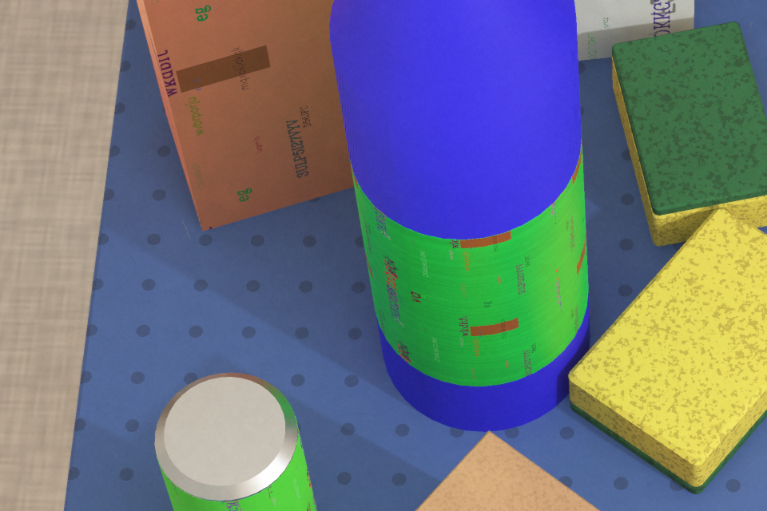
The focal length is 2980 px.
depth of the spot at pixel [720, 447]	1.20 metres.
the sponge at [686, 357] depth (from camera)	1.21 metres.
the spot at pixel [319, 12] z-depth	1.19 metres.
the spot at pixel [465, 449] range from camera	1.23 metres.
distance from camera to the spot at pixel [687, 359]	1.21 metres.
